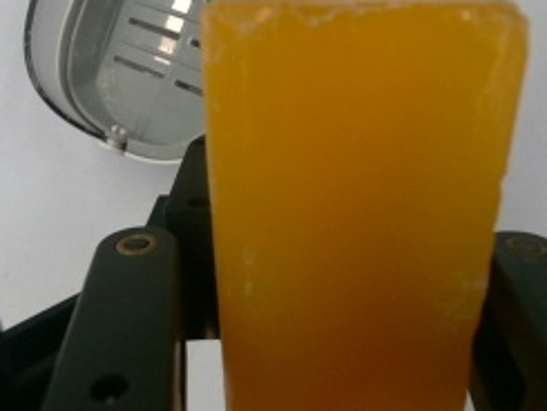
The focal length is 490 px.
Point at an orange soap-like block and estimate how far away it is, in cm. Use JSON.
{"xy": [362, 81], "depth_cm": 6.2}
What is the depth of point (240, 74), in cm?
6.2
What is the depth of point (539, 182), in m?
0.208
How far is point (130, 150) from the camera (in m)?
0.183
